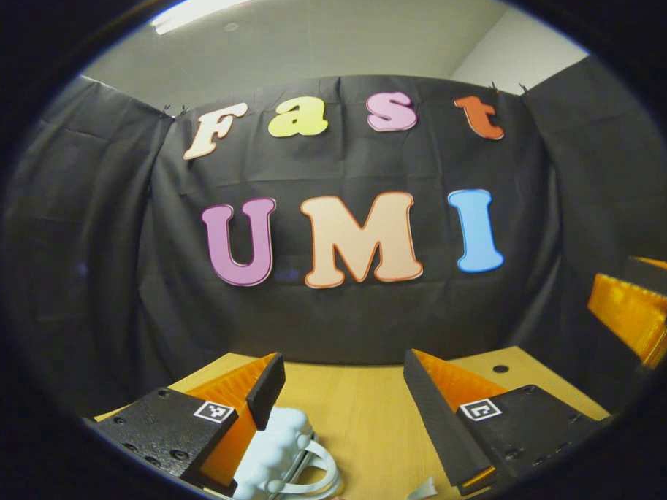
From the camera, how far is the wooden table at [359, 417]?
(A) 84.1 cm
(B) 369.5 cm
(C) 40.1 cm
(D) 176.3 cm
C
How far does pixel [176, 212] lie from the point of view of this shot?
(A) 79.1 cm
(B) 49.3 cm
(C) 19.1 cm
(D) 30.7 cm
A
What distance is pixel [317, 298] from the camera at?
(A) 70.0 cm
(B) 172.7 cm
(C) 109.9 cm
A
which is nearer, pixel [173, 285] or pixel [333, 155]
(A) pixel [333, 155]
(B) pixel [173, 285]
A
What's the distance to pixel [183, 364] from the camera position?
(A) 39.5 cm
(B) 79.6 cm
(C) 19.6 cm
B
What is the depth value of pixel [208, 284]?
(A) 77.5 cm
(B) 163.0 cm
A
